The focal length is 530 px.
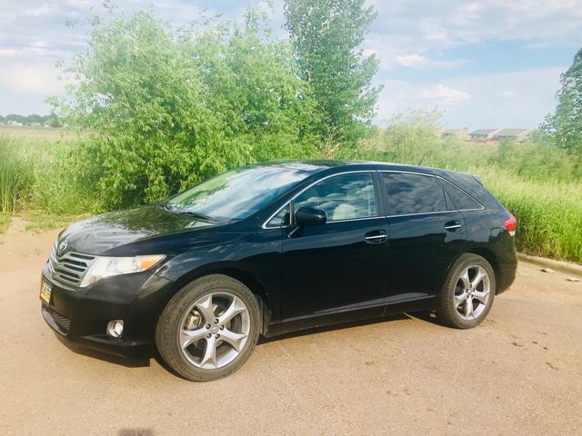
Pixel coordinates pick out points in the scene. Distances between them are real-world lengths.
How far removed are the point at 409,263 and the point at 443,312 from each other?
71 centimetres

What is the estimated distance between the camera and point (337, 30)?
97.0 ft

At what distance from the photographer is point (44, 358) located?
4191 mm

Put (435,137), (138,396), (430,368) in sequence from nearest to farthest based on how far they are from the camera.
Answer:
1. (138,396)
2. (430,368)
3. (435,137)

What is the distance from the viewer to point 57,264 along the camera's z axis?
13.3 ft

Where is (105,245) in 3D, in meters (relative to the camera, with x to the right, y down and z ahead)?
(-1.34, 0.20, 3.81)

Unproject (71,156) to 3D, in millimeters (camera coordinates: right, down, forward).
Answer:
(-3961, -1107, 9492)

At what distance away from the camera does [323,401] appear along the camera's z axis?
367 cm

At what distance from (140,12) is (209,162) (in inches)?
115

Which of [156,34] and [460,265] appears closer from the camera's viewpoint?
[460,265]

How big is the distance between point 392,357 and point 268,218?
1.60 meters

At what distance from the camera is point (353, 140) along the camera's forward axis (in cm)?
2897

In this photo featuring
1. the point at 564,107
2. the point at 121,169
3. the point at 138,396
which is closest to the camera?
the point at 138,396

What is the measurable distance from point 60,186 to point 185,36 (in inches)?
158

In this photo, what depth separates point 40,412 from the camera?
11.1ft

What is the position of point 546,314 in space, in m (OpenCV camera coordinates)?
(2.93, 1.11, 6.04)

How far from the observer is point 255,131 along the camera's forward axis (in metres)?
11.9

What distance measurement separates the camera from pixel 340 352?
4.54m

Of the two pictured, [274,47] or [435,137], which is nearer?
[274,47]

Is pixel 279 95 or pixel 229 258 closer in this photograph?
pixel 229 258

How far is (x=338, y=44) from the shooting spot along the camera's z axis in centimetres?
2972

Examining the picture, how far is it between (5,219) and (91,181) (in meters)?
1.68

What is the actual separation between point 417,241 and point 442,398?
61.2 inches
